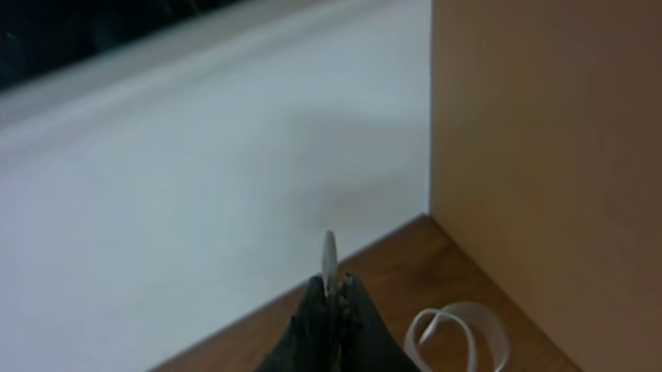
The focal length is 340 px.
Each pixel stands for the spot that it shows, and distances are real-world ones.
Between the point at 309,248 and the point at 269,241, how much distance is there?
0.07 meters

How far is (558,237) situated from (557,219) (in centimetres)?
2.1

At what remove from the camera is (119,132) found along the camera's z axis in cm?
26.8

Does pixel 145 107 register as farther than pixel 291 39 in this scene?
No

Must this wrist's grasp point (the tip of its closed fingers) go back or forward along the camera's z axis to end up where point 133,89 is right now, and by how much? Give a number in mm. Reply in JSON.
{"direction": "forward", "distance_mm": 164}

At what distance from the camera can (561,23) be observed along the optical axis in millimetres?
236

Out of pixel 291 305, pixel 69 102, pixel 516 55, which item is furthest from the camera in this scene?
pixel 291 305

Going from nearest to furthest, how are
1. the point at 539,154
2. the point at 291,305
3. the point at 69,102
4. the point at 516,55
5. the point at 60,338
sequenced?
1. the point at 69,102
2. the point at 516,55
3. the point at 539,154
4. the point at 60,338
5. the point at 291,305

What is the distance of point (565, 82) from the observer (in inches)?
9.91

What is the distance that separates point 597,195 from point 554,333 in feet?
0.73

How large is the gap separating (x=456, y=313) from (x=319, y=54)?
14.82 inches

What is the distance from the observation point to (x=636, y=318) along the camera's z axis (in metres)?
0.29

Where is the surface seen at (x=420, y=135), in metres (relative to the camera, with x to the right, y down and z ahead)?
(0.123, -0.065, 0.446)

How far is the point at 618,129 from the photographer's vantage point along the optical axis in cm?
23.2

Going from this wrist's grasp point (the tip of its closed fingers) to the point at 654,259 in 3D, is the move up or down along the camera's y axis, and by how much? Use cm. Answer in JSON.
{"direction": "down", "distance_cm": 2.2}

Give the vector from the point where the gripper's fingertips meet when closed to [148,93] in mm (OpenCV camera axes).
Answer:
(-141, -107, 168)

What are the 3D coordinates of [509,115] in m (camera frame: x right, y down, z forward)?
(0.170, -0.065, 0.313)

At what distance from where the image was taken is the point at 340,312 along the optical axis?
0.244 ft

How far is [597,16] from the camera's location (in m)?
0.21

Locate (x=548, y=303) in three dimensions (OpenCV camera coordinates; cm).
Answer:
(25.7, 13.8, 38.6)

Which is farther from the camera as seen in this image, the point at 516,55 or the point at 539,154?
the point at 539,154

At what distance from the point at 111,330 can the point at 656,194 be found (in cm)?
53.6

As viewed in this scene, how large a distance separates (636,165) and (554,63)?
0.09 metres

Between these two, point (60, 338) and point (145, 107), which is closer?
point (145, 107)

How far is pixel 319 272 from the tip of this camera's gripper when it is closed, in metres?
0.45

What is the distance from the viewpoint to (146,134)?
27.9 cm

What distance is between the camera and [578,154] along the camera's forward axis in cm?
26.8
